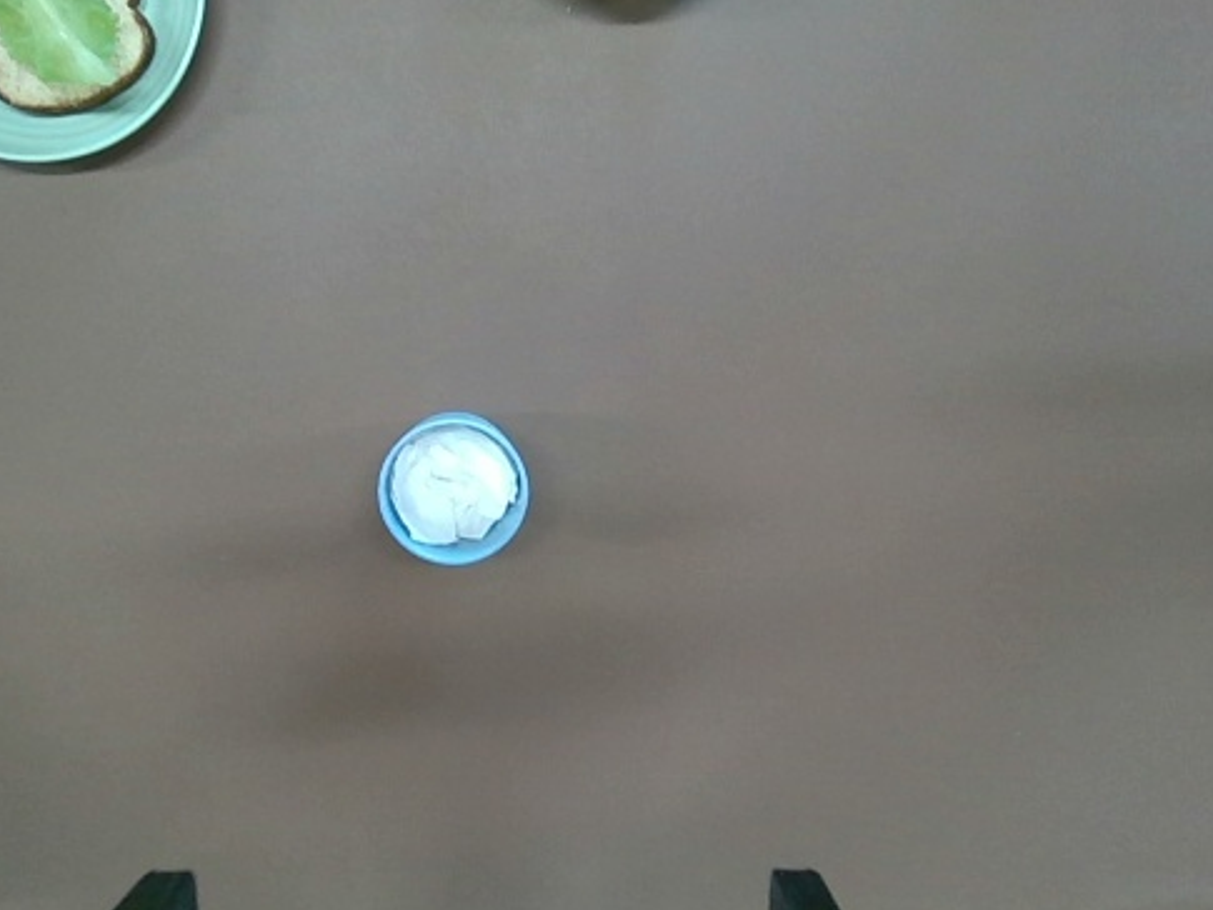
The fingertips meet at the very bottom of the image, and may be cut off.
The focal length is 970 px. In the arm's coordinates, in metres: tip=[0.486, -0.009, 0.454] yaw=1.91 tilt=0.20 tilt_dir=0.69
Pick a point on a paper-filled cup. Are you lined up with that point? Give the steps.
Paper-filled cup: pixel (458, 486)
Where the gripper would land: (478, 447)
Gap right in the picture ~ -0.012 m
Gap up in the picture ~ -0.022 m
Picture right, in the arm's axes = (cos(yaw), sin(yaw)) = (cos(1.91), sin(1.91)) = (-0.333, 0.943)
Picture up, in the arm's axes = (-sin(yaw), cos(yaw)) = (-0.943, -0.333)
Move = gap right * picture right + gap up * picture up = -0.012 * (-0.333, 0.943) + (-0.022) * (-0.943, -0.333) = (0.025, -0.004) m
Goal = tip + move = (0.486, -0.009) + (0.025, -0.004) = (0.511, -0.013) m
Length of the move = sqrt(0.025**2 + (-0.004)**2) = 0.025 m
Lined up (within 0.02 m)? 0.025 >= 0.02, so no
